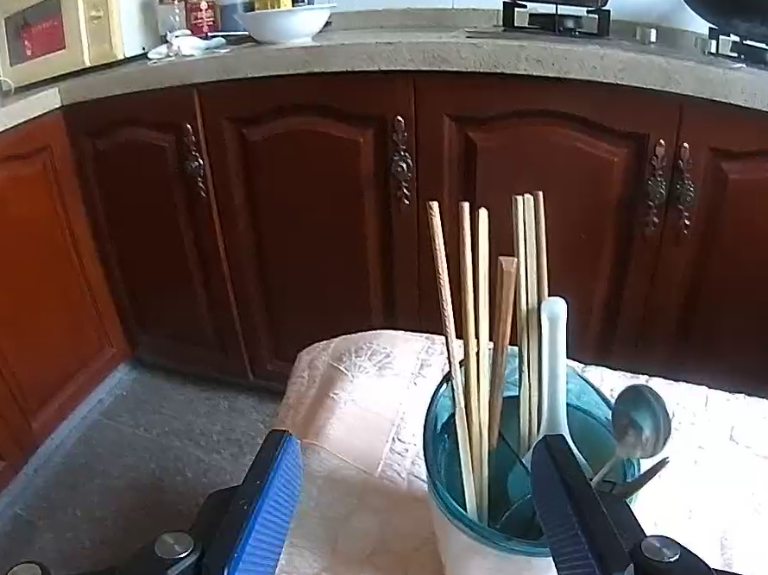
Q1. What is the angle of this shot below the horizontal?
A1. About 30 deg

